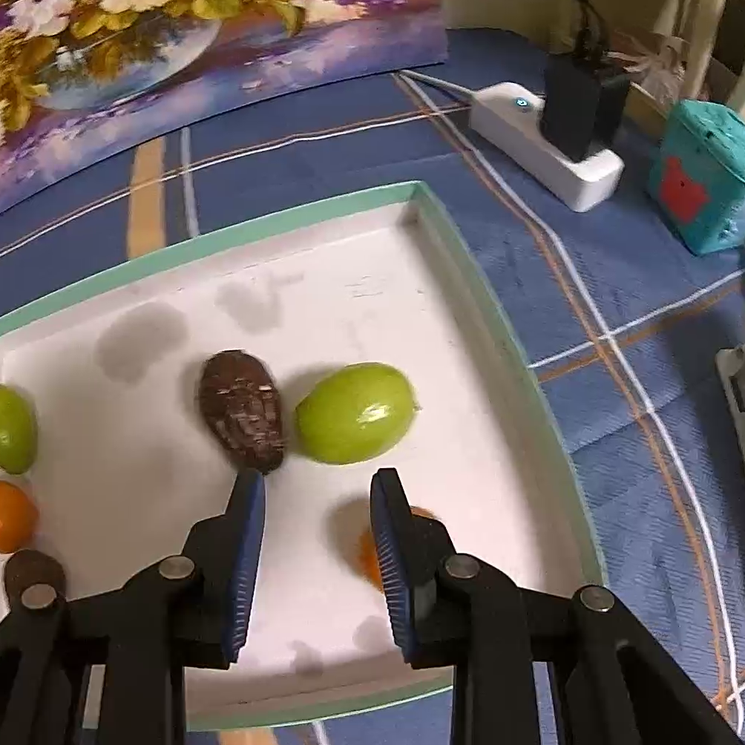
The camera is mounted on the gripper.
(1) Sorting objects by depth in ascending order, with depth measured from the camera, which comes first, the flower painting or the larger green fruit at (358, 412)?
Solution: the larger green fruit
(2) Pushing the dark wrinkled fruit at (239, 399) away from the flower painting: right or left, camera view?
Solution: right
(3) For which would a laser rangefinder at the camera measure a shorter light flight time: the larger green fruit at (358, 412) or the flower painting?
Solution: the larger green fruit
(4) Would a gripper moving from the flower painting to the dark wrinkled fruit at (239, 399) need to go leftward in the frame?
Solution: no
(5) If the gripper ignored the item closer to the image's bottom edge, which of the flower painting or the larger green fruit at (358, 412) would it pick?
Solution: the flower painting
